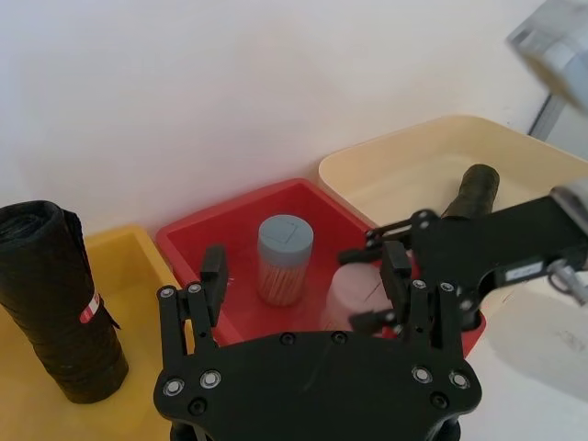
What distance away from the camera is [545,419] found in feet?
1.089

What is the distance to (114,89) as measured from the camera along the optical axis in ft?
0.855

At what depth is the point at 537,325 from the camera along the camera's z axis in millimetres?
417

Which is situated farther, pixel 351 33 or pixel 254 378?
pixel 351 33

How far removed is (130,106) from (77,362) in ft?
0.614

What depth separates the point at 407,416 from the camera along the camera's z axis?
9.5 cm

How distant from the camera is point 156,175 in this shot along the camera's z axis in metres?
0.319

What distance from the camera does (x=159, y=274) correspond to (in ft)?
0.977

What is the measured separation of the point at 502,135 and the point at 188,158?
1.640 feet

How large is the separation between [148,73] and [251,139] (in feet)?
0.396

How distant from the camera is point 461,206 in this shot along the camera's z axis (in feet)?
1.583

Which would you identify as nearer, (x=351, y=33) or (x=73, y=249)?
(x=73, y=249)

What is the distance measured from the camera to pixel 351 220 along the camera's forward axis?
1.222 ft

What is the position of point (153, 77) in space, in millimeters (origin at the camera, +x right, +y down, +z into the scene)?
(-106, -110, 275)

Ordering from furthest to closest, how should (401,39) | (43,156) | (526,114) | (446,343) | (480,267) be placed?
1. (526,114)
2. (401,39)
3. (43,156)
4. (480,267)
5. (446,343)

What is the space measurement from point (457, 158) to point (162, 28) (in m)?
0.534

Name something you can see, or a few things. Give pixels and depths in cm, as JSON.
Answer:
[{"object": "cream tub", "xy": [413, 165], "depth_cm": 59.5}, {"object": "garbage bag", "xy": [470, 190], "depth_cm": 51.9}]

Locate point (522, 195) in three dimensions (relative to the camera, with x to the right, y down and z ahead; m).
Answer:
(0.366, -0.042, 0.571)
